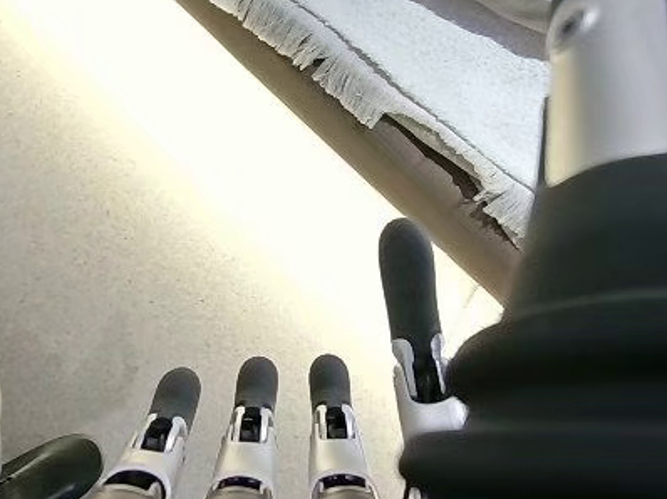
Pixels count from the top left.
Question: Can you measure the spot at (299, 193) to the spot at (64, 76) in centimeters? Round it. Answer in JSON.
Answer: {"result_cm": 31}

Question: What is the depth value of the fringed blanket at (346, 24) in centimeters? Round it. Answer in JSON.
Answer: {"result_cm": 51}

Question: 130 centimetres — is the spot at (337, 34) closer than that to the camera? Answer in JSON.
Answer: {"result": true}

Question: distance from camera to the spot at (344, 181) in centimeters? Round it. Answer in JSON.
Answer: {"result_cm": 68}

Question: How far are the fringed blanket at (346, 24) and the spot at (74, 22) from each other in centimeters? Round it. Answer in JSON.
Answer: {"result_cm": 35}

